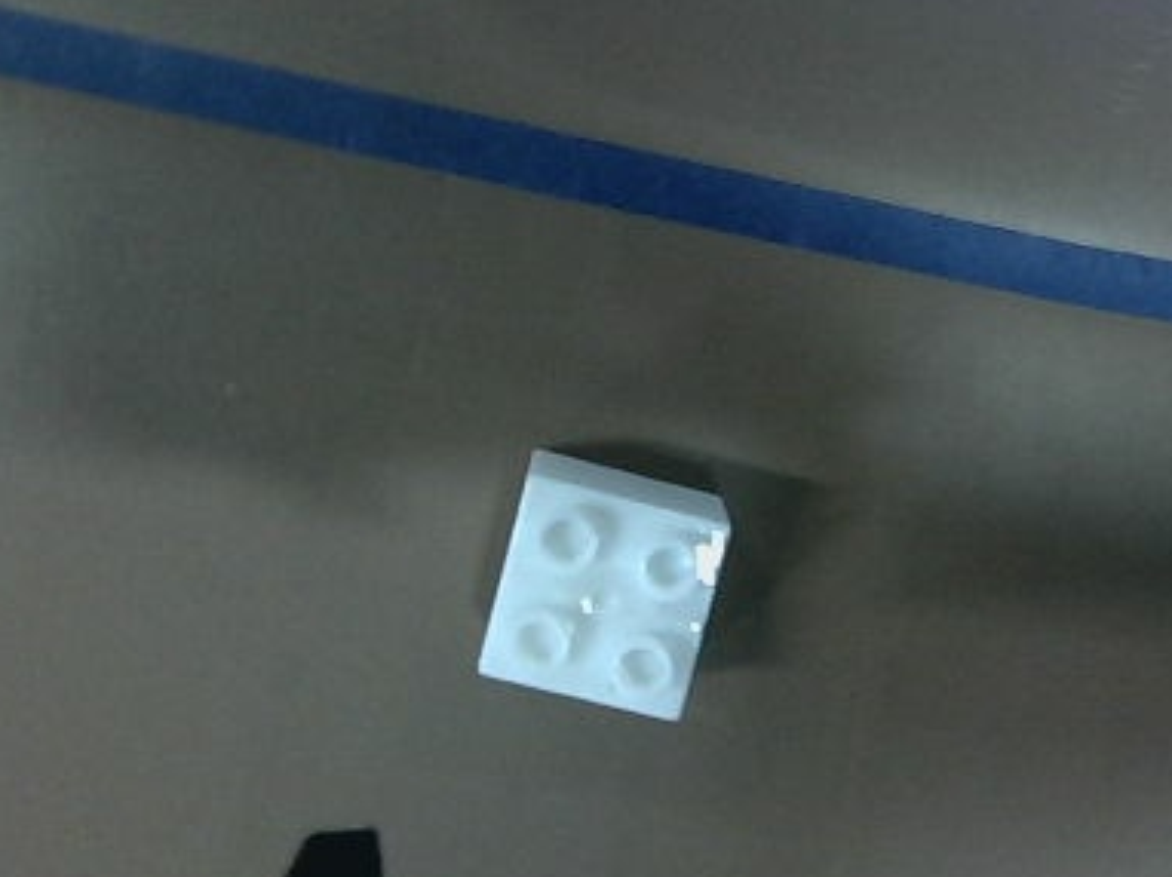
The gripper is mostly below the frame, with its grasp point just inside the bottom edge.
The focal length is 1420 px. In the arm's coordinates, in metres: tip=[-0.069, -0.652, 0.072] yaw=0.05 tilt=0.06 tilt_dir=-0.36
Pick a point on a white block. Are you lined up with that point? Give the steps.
White block: at (618, 550)
Where the gripper would land: (763, 631)
Gap right in the image: about -0.023 m
Gap up in the image: about 0.018 m
Image right, in the arm's axes = (cos(yaw), sin(yaw)) = (cos(0.05), sin(0.05)) = (0.999, 0.050)
Image up, in the arm's axes = (-sin(yaw), cos(yaw)) = (-0.050, 0.999)
Move = gap right * image right + gap up * image up = -0.023 * (0.999, 0.050) + 0.018 * (-0.050, 0.999) = (-0.024, 0.017) m
Target = tip + move = (-0.069, -0.652) + (-0.024, 0.017) = (-0.093, -0.635) m
Length of the move = sqrt((-0.024)^2 + 0.017^2) = 0.029 m
Lined up (within 0.02 m)? 0.029 >= 0.02, so no
